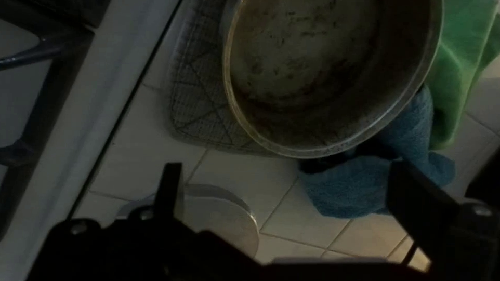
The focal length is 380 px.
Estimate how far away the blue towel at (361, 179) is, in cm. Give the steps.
Actual span ≈ 12.3 cm
Endpoints: (316, 208), (428, 139)
Span in the image = √((428 - 316)² + (208 - 139)²) = 132 px
Depth = focal length · actual span / span in the image = 380 · 12.3 / 132 = 35.4 cm
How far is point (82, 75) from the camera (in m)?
0.293
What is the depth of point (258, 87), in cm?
31.6
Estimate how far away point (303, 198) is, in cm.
42.0
